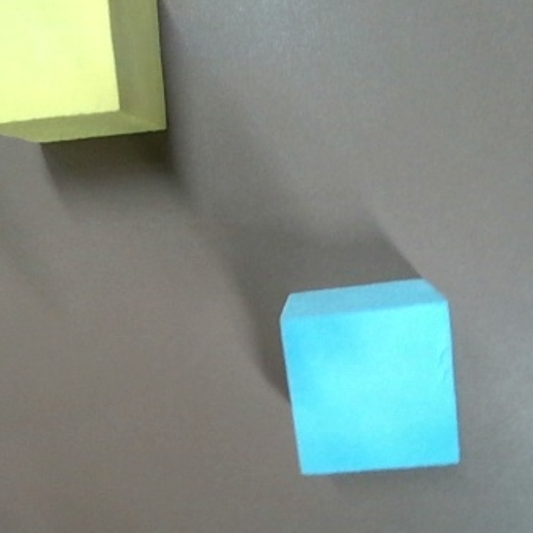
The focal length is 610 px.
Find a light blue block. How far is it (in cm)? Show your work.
Pixel: (368, 350)
Opposite edges: (288, 383), (453, 370)
Apparent size = sqrt((453 - 288)^2 + (383 - 370)^2) = 166 px
True size ≈ 5.9 cm
Depth = focal length * true size / apparent size = 610 * 5.9 / 166 = 21.7 cm
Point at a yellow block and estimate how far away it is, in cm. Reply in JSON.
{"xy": [52, 43], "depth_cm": 20.4}
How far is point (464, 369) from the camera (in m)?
0.275
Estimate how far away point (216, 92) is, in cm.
25.7
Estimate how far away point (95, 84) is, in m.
0.205
